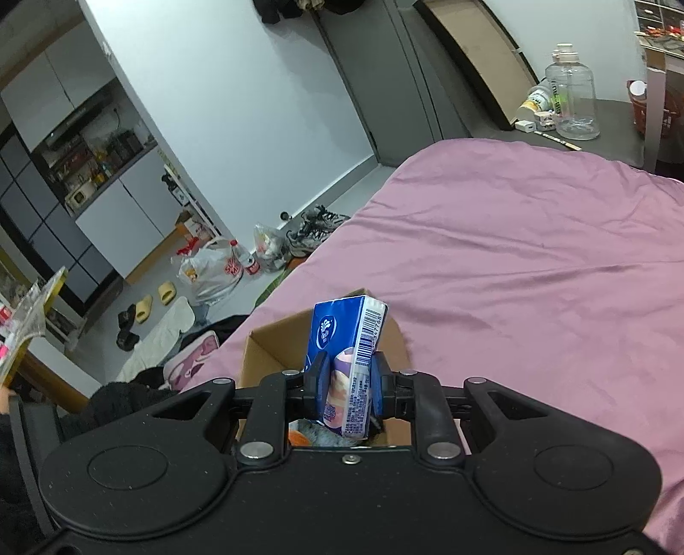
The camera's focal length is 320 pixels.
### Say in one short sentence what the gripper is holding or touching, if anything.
The gripper is holding a blue and white package with a barcode on it.

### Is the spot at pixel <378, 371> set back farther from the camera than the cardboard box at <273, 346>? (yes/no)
No.

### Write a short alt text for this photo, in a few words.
Gripper at work beside a bed in a small apartment

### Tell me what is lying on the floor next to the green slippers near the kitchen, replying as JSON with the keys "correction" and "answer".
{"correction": "The slippers near the kitchen are yellow, not green.", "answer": "A pair of dark shoes or slippers lies next to them."}

